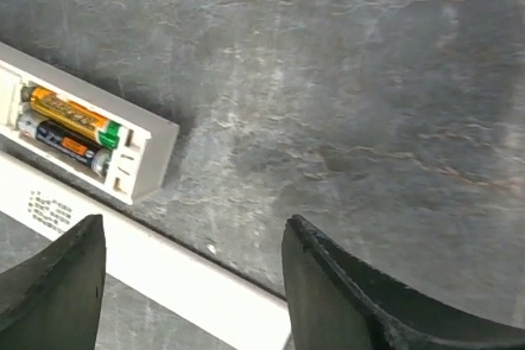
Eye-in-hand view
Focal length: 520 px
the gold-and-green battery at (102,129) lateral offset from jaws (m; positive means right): -0.033
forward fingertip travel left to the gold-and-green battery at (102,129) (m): 0.044
